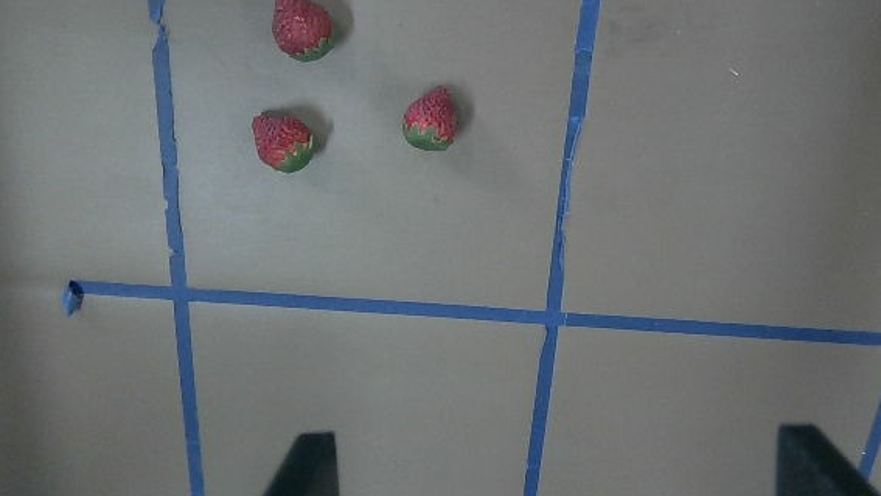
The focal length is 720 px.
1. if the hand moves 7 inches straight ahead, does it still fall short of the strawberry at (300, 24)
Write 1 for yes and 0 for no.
1
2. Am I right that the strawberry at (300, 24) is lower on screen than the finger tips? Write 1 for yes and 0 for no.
0
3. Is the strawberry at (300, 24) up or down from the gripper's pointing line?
up
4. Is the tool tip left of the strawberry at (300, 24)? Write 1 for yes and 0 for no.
0
